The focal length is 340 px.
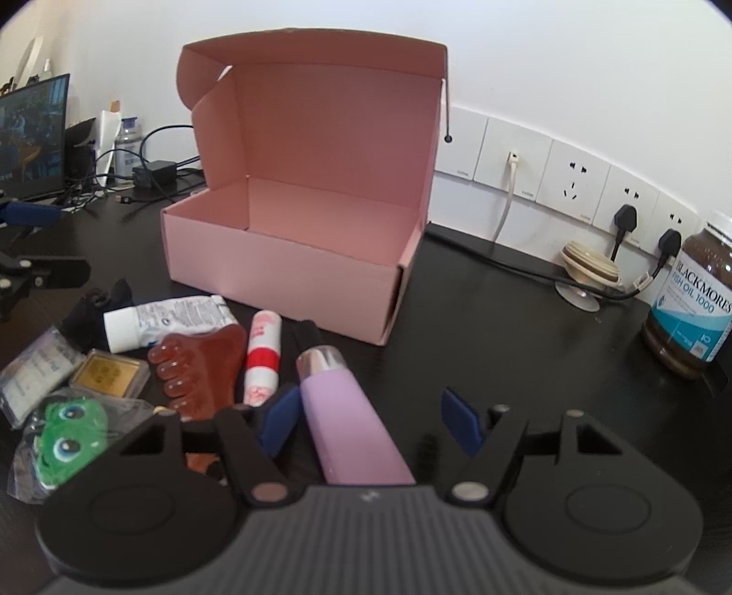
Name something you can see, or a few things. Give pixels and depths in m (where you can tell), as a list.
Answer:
- small gold-topped case (110, 373): 0.144 m
- red band (263, 362)
- reddish-brown comb (201, 371): 0.151 m
- brown bottle (691, 307)
- pink box (293, 256): 0.188 m
- lilac tube (348, 426): 0.140 m

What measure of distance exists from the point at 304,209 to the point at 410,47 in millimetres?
180

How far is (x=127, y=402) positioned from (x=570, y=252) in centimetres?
43.7

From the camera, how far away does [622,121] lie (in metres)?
0.284

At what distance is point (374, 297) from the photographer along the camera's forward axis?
0.621ft

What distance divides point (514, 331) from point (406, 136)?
169 millimetres

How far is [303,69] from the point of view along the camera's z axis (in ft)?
0.619

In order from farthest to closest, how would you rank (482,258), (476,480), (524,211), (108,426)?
(524,211)
(482,258)
(108,426)
(476,480)

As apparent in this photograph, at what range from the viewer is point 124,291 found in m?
0.172

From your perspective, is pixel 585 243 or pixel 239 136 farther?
pixel 585 243

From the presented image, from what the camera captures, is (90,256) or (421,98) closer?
(421,98)

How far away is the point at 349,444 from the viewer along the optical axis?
0.134 metres

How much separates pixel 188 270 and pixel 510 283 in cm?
29.3

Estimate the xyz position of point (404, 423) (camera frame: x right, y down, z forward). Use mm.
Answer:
(18, 56, 165)

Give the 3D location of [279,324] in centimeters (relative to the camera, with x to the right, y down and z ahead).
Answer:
(-5.2, 0.7, 19.1)

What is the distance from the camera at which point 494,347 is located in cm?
22.9

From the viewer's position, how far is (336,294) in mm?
195

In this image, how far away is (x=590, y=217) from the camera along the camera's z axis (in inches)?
14.13
